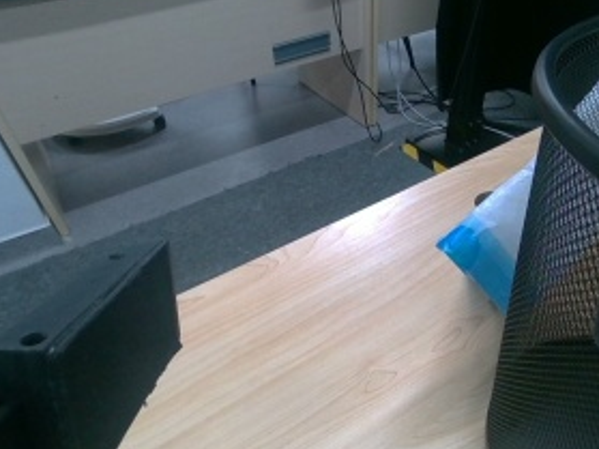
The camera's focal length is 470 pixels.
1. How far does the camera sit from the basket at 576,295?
approx. 0.5 feet
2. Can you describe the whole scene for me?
A light wood-grain surface fills the foreground, with a black mesh holder on the right and a blue and white item beside it. A dark, blocky object with holes in it sits at the left edge. Beyond the surface there is a grey floor, pale wooden furniture and some hanging cables.
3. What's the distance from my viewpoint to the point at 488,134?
approx. 5.5 feet
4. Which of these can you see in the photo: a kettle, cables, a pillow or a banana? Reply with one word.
Cables
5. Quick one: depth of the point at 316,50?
approx. 5.2 feet
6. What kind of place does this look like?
It looks like an office or workroom with wooden desks and a grey floor.
